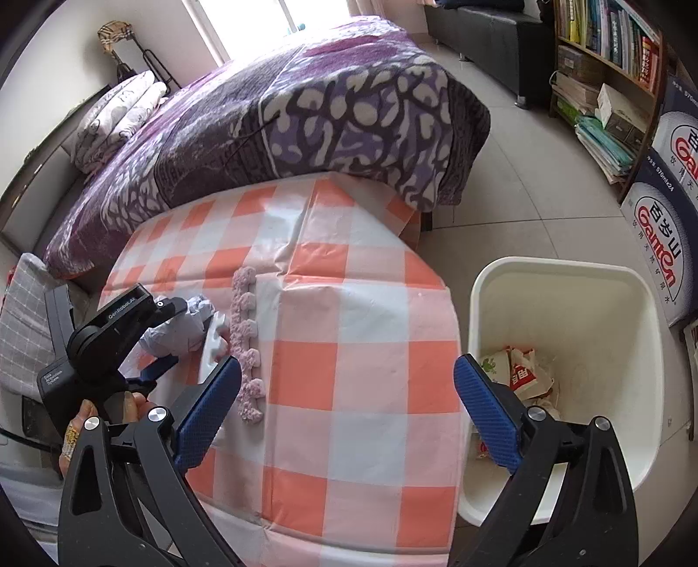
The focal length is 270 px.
farther from viewpoint the spot at pixel x=387, y=136 vs the spot at pixel x=486, y=79:
the spot at pixel x=486, y=79
depth at the spot at pixel x=420, y=239:
56 cm
distance the spot at pixel x=387, y=136 to the spot at pixel x=486, y=79:
117 cm
the spot at pixel x=256, y=490 depth (from camera):
17 cm
